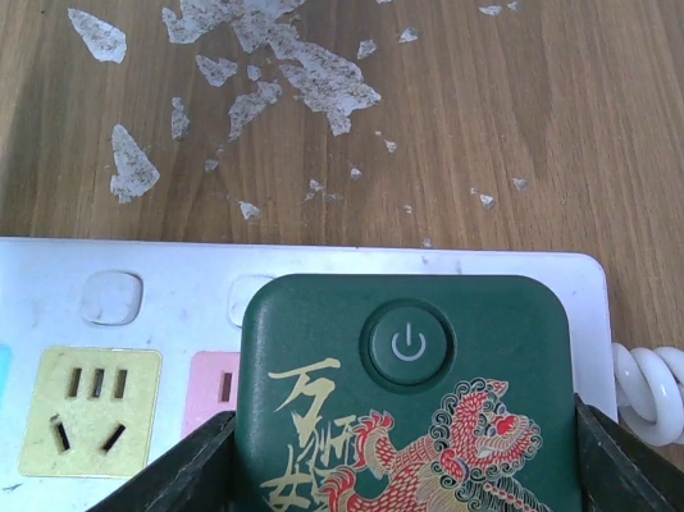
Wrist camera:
To pick up the socket near (95, 393), how wide is it across, in mm? Format: JSON
Answer: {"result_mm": 33}
distance camera the socket near (95, 393)
Use mm. Format: JSON
Answer: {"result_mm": 136}
